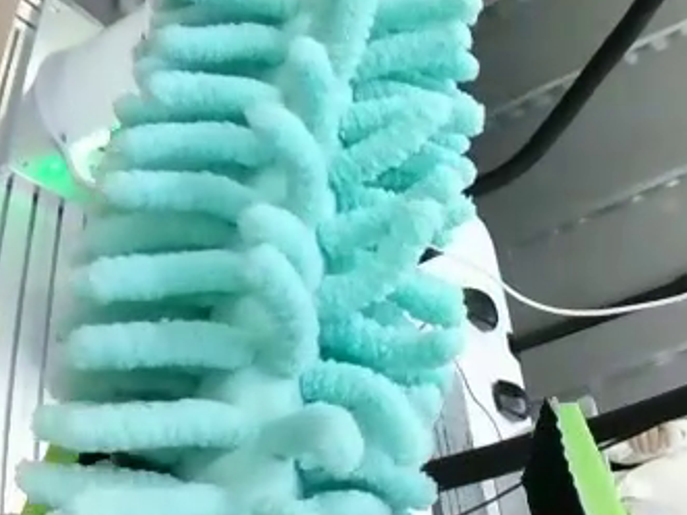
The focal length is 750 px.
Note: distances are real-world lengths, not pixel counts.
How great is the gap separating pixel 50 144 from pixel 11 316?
140 mm

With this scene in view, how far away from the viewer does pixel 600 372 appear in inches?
92.36

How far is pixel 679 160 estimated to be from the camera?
2.368 metres

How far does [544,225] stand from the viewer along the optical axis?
8.494 ft

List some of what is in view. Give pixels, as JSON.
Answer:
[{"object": "duster", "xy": [295, 123]}]

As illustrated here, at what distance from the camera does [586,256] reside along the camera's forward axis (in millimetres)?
2472

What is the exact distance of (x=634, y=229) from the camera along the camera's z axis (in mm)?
2398

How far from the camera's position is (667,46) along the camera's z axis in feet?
8.170

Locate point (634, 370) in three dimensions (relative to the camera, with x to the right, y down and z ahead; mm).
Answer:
(941, 366, 2287)

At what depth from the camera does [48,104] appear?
547 mm

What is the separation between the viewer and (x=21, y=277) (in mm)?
561

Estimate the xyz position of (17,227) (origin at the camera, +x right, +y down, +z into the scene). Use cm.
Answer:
(-26.2, -2.4, 56.5)

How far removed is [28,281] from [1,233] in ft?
0.145
